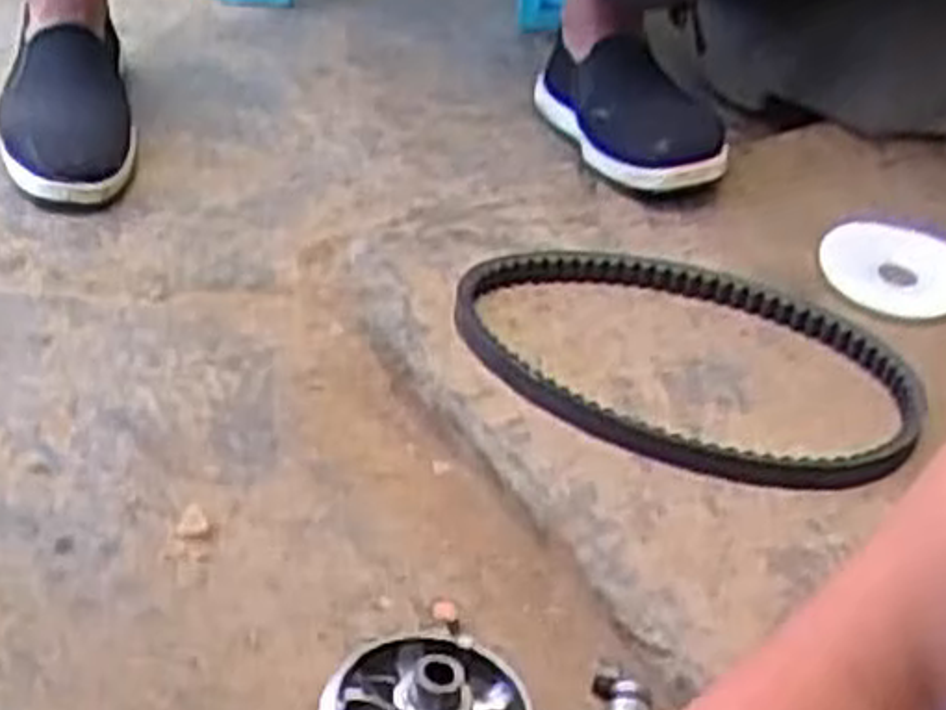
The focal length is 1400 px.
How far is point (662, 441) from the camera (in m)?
0.875
